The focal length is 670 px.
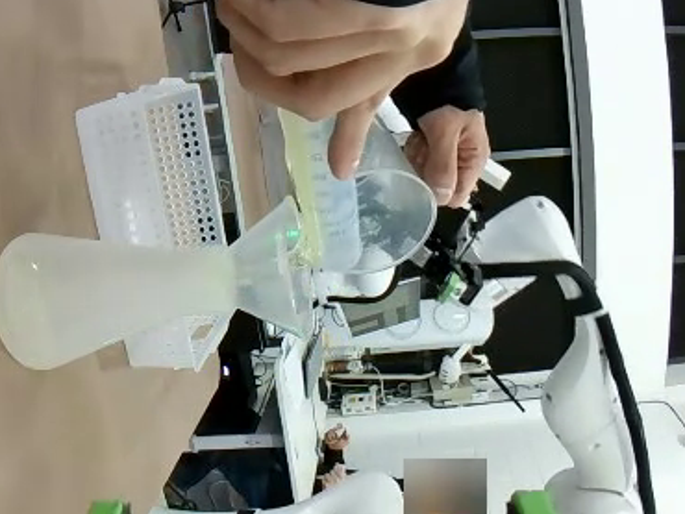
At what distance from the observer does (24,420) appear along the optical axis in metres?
0.45

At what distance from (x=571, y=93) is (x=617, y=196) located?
774 mm

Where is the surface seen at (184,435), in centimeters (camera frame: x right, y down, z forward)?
(-19.6, 21.9, 79.1)

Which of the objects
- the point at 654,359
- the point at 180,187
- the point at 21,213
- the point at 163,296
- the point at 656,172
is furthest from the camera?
the point at 654,359

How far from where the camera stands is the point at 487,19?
4.23 metres

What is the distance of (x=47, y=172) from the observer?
1.747ft

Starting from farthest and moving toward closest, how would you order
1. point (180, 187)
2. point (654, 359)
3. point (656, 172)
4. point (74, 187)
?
point (654, 359) > point (656, 172) > point (180, 187) > point (74, 187)

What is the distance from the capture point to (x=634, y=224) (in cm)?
440.6

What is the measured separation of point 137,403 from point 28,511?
24.0 centimetres

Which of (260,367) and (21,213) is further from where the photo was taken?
(260,367)

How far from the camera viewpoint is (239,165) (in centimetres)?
180.6

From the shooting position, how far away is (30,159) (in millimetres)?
503

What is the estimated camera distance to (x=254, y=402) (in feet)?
8.82

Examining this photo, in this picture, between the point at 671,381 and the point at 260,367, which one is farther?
the point at 671,381

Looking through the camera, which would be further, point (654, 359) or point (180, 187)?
point (654, 359)

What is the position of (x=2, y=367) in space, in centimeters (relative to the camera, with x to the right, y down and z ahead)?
(-24.1, 7.4, 42.9)

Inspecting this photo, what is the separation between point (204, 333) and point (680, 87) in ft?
14.53

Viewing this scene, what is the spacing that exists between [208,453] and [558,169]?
3.23m

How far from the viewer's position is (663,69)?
13.326ft

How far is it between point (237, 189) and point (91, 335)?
1.35 meters

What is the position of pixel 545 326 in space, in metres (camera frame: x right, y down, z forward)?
(1.588, 0.521, 5.057)

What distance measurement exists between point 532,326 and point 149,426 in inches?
184.82

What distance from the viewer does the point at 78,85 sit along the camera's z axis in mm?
606
